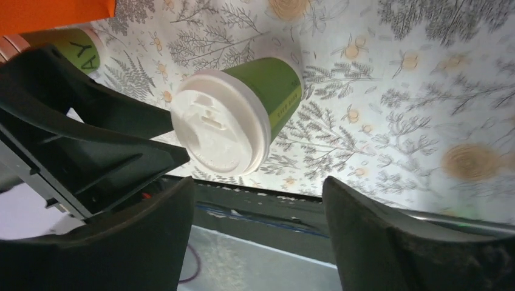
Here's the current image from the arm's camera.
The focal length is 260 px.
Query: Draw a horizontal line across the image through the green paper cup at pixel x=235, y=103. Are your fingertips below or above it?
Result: below
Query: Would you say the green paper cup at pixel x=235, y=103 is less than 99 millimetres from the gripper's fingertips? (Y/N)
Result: Y
